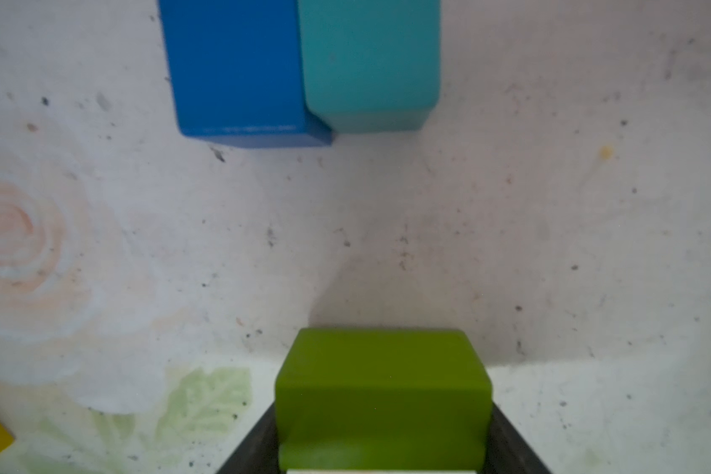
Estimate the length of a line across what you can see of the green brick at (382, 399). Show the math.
True size ≈ 5.9 cm
Edges: (275, 399), (492, 399)
Apparent size = 492 - 275 = 217 px
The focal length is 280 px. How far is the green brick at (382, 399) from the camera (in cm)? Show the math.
Distance from the camera = focal length · true size / apparent size = 280 · 5.9 / 217 = 7.6 cm
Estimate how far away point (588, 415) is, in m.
0.11
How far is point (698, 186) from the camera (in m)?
0.09
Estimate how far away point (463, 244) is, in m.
0.10
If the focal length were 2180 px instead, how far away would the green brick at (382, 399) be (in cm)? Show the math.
Distance from the camera = focal length · true size / apparent size = 2180 · 5.9 / 217 = 59.3 cm
